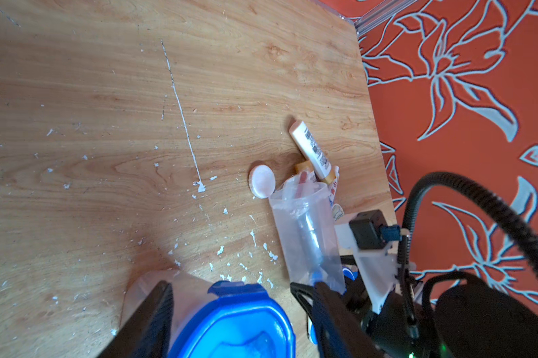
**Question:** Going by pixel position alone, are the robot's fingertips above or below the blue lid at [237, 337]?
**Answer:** Above.

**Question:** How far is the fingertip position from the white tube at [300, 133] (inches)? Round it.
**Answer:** Approx. 12 inches.

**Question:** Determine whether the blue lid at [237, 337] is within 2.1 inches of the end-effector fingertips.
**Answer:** Yes.

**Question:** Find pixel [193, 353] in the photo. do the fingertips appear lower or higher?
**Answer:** Higher.

